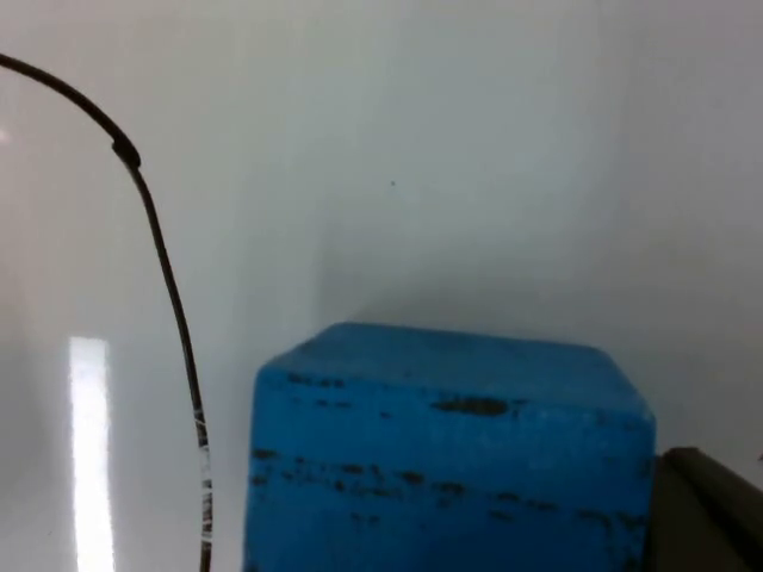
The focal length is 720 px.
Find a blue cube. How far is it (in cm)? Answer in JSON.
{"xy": [441, 465], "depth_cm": 9.4}
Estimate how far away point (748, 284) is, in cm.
13.2
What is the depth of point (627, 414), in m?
0.091
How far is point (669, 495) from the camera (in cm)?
10.1
